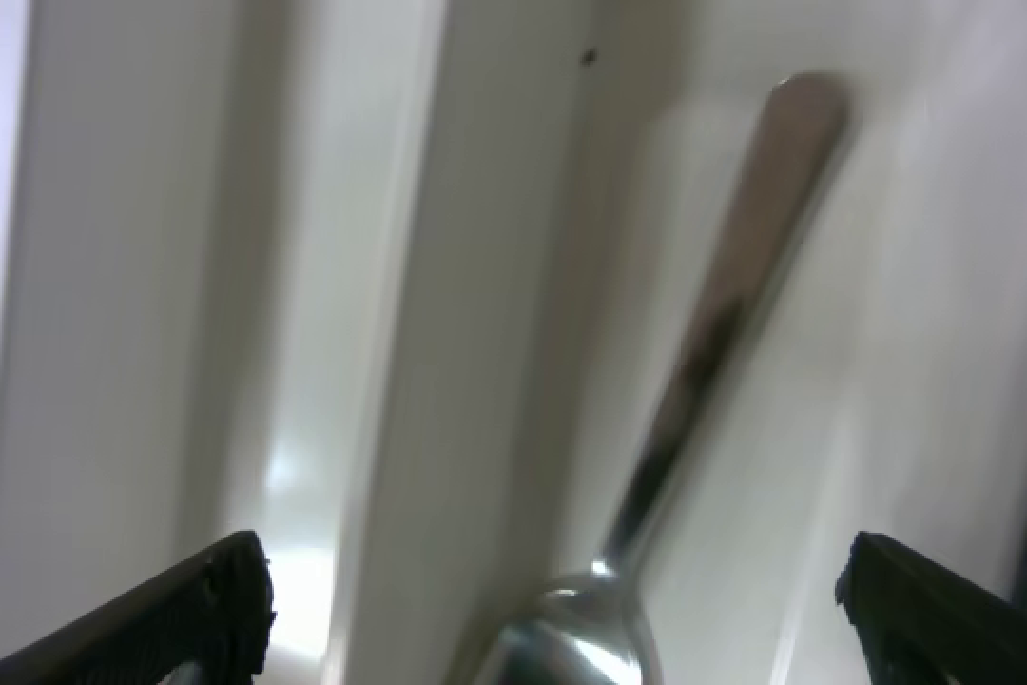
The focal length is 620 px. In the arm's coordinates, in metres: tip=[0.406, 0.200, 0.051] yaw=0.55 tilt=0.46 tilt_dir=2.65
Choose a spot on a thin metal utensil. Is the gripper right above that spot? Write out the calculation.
Thin metal utensil: pixel (573, 640)
Going straight down, the gripper lands at: (613, 473)
Offset right in the picture ≈ -0.010 m
Offset up in the picture ≈ -0.043 m
Picture right, in the arm's axes = (cos(yaw), sin(yaw)) = (cos(0.55), sin(0.55)) = (0.853, 0.523)
Picture up, in the arm's axes = (-sin(yaw), cos(yaw)) = (-0.523, 0.853)
Move = offset right × picture right + offset up × picture up = -0.010 × (0.853, 0.523) + (-0.043) × (-0.523, 0.853) = (0.014, -0.042) m
Goal = tip + move = (0.406, 0.200) + (0.014, -0.042) = (0.420, 0.158) m
Distance to move = √(0.014² + (-0.042)²) = 0.044 m
Lined up (within 0.02 m)? 0.044 ≥ 0.02, so no
